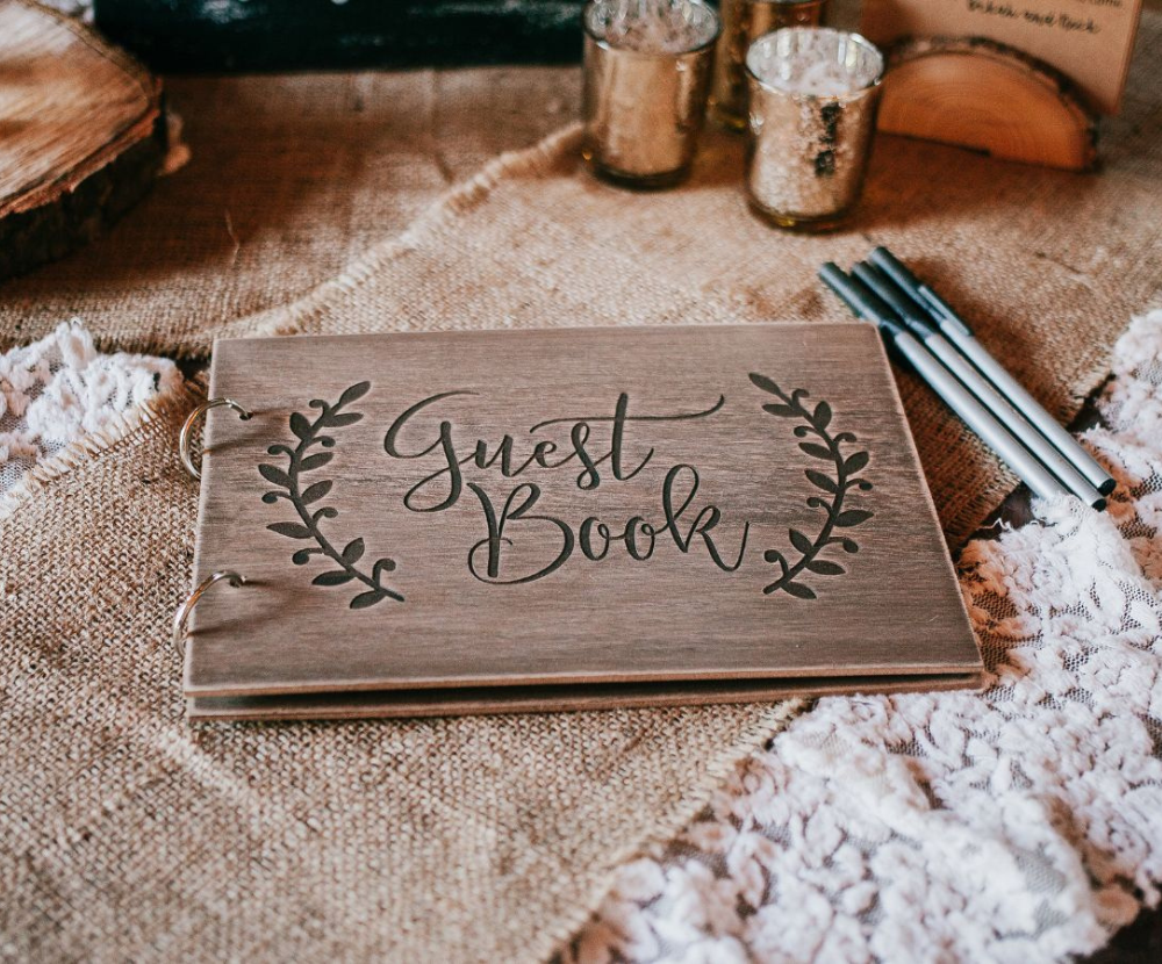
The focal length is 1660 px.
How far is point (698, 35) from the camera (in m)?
0.72
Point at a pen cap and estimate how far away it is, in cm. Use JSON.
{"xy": [915, 287], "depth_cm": 68.6}
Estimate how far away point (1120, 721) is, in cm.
55.6
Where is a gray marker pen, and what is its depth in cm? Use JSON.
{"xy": [977, 383], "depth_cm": 65.2}
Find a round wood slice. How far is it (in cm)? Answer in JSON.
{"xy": [988, 102], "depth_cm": 76.2}
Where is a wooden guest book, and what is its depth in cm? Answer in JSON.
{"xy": [562, 522], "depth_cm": 59.0}
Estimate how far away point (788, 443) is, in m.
0.62
